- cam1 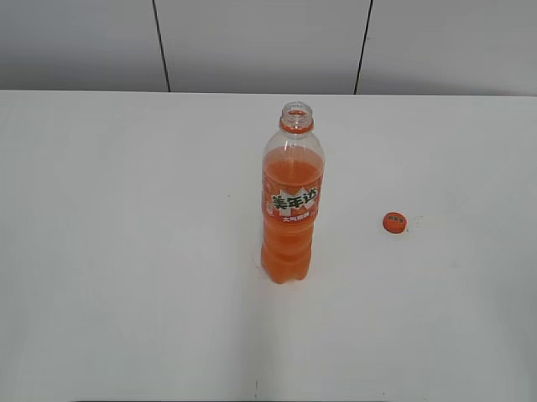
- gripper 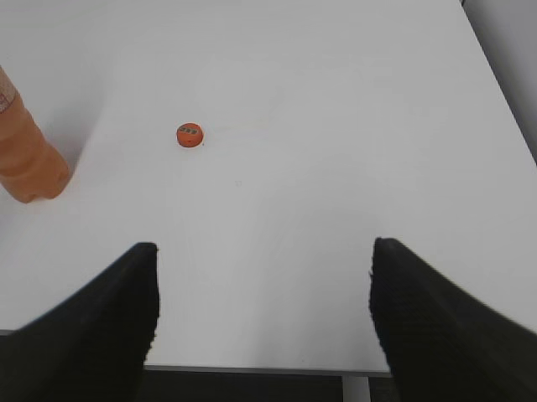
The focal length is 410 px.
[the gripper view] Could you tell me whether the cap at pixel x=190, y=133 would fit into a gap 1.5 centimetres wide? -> no
